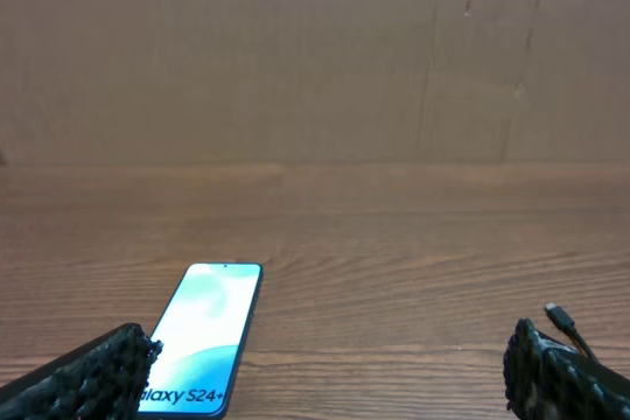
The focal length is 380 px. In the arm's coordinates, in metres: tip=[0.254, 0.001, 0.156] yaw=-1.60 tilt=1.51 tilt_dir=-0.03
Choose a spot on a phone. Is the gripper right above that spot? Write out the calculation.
Phone: at (201, 330)
Spot straight below the gripper: below the picture
Error right in the picture ≈ -0.101 m
Error up in the picture ≈ 0.149 m
Picture right, in the arm's axes = (cos(yaw), sin(yaw)) = (cos(-1.60), sin(-1.60)) = (-0.029, -1.000)
Picture up, in the arm's axes = (-sin(yaw), cos(yaw)) = (1.000, -0.029)
Move = error right × picture right + error up × picture up = -0.101 × (-0.029, -1.000) + 0.149 × (1.000, -0.029) = (0.152, 0.097) m
New position = tip + move = (0.254, 0.001) + (0.152, 0.097) = (0.406, 0.098) m
Length of the move = √(0.152² + 0.097²) = 0.180 m
Lined up (within 0.02 m)? 0.180 ≥ 0.02, so no
